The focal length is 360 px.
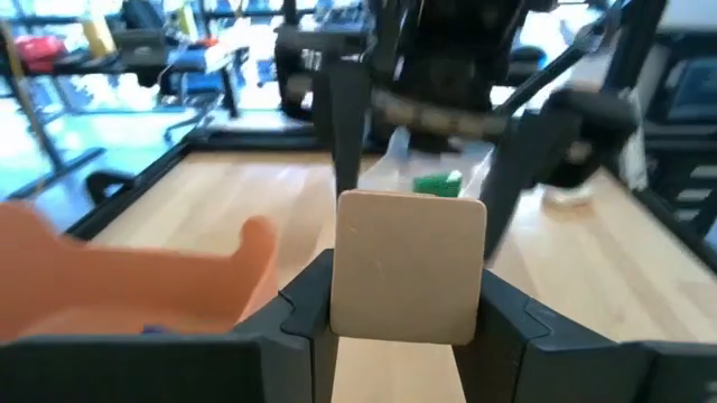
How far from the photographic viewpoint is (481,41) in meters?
0.19

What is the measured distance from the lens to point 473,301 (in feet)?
0.25

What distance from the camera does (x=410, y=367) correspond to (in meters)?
0.30

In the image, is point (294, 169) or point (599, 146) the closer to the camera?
point (599, 146)

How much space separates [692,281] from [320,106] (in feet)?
1.39

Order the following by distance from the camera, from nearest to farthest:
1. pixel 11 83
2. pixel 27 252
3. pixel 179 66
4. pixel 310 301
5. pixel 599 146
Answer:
pixel 310 301, pixel 599 146, pixel 27 252, pixel 179 66, pixel 11 83

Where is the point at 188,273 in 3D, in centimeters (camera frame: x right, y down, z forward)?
(-15.1, 6.0, 31.5)

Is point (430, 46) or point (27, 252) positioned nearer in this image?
point (430, 46)

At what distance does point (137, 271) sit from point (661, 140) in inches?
31.00

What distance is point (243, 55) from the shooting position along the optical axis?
7.223 ft

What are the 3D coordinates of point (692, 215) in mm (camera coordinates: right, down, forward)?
(598, 19, 647)

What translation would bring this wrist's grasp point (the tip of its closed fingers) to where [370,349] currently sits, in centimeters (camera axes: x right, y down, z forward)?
(-0.3, 10.9, 21.0)

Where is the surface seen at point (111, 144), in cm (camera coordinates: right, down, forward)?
(-206.3, -49.4, 295.6)

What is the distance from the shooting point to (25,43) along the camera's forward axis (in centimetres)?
182.3

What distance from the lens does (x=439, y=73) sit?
0.20 m

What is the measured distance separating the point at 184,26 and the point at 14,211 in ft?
7.31

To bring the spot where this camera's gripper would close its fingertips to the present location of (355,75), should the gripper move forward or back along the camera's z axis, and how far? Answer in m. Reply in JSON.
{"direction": "forward", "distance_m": 0.088}

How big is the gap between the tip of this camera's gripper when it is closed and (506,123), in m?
0.14

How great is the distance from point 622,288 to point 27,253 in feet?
1.84

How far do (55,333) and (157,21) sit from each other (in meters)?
2.75

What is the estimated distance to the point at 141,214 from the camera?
0.50 metres

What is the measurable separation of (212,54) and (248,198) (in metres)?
1.65

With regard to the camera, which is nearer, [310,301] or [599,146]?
[310,301]

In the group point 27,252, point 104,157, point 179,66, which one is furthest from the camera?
point 104,157

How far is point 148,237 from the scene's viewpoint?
1.503 feet

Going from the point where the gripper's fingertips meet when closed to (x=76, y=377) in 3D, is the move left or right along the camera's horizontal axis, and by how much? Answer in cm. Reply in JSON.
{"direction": "left", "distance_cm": 3.9}

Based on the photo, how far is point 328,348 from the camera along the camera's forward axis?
0.08 m
